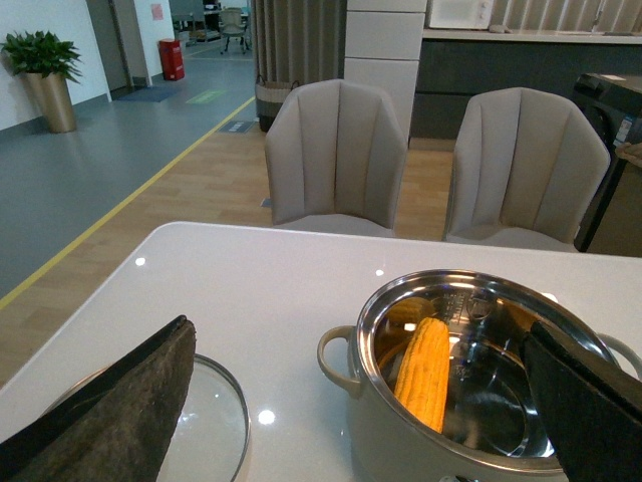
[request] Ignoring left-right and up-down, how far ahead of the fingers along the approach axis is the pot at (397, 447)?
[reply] Approx. 5.0 inches
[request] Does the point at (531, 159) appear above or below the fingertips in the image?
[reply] Above
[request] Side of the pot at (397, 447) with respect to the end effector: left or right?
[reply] Right
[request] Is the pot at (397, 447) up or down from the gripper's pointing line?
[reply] Down
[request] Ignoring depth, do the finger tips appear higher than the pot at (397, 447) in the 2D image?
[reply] Yes
